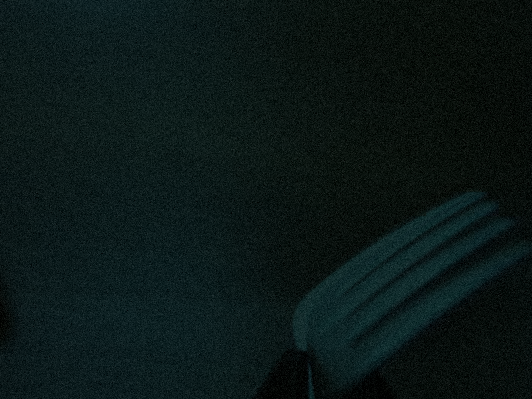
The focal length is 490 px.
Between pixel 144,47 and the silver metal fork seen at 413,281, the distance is 67 mm.
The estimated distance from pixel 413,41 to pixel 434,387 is 74 mm.
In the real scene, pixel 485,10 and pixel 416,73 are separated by 15 mm, point to point.
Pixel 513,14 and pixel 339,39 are 30 mm apart.
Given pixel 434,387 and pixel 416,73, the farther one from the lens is pixel 434,387.
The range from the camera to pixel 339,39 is 84 mm.
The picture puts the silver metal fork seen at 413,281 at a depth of 95 mm.
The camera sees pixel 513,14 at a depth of 78 mm.
